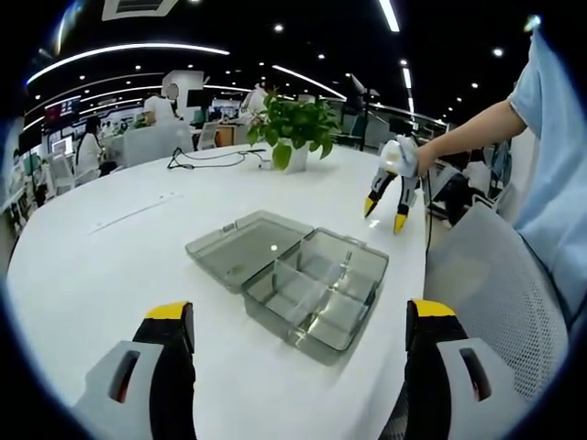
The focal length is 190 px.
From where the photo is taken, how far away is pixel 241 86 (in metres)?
4.286

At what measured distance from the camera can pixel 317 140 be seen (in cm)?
65.4

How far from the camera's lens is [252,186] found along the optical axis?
54.3cm

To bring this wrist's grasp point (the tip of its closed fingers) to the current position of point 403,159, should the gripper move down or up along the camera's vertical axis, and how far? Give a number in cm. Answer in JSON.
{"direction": "up", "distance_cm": 16.6}

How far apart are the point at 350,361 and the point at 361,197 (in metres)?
0.487

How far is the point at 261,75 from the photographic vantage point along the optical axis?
4.101 m

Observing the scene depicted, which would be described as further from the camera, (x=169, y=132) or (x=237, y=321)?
(x=169, y=132)

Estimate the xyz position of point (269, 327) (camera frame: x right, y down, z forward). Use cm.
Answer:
(-3.2, 11.7, 18.3)

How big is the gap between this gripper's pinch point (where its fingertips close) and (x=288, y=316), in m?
0.098

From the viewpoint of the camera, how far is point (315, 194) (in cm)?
53.9

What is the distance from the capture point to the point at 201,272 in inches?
9.28

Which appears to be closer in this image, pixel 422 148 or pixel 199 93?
pixel 422 148

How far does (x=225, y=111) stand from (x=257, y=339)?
213.72 inches

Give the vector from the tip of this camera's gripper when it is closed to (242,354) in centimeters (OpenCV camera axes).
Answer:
(-5.8, 7.4, 3.4)

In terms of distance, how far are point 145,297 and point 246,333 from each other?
142 millimetres

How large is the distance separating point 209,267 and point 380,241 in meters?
0.310

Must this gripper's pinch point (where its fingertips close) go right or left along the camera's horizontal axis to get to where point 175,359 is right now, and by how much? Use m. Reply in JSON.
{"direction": "left", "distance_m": 0.049}

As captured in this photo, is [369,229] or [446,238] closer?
[446,238]

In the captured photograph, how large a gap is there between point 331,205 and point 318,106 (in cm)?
39.5

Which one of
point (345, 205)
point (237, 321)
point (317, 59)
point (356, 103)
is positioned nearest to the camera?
point (237, 321)

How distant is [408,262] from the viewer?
307mm

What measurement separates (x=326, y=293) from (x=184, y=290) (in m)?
0.183

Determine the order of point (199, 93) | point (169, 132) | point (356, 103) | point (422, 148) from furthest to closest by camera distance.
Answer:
1. point (199, 93)
2. point (356, 103)
3. point (169, 132)
4. point (422, 148)

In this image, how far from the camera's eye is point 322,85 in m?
4.338

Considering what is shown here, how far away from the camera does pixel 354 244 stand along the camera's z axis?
0.266 metres

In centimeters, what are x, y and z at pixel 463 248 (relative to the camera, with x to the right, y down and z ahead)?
(28.1, 5.1, 23.8)

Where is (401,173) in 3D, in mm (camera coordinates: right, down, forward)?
(187, -82, 311)
